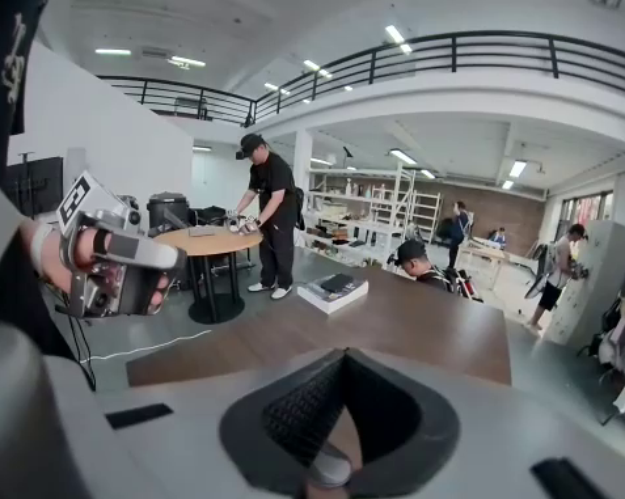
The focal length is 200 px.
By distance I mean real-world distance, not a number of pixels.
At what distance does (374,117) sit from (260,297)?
110.05 inches

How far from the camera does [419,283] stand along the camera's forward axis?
96.6cm

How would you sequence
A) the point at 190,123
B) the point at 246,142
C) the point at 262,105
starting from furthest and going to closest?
the point at 262,105, the point at 190,123, the point at 246,142

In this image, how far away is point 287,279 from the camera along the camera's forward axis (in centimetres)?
217.2

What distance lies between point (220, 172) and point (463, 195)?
7.796 metres

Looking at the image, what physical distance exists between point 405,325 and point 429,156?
16.982 feet

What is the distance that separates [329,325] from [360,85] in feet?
12.900

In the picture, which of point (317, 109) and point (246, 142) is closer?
point (246, 142)

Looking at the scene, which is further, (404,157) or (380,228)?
(404,157)

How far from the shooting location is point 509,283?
3064 mm

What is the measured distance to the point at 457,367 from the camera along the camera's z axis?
1.389ft

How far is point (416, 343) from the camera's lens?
53.7 cm

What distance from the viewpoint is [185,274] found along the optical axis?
7.183 feet

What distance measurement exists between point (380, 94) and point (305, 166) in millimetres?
1922

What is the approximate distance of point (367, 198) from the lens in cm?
280.8

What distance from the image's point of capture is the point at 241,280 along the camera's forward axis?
98.65 inches

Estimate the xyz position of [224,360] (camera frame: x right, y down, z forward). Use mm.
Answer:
(-233, 282, 459)

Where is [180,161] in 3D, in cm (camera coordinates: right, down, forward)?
(-232.7, -150.0, 305.1)

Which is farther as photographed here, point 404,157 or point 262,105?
point 262,105

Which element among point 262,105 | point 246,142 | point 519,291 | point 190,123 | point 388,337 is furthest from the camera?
point 262,105

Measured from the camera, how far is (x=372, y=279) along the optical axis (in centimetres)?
99.3

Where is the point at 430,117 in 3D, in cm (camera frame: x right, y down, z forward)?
(142.4, -170.8, 195.0)

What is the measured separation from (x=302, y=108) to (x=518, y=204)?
6096 millimetres
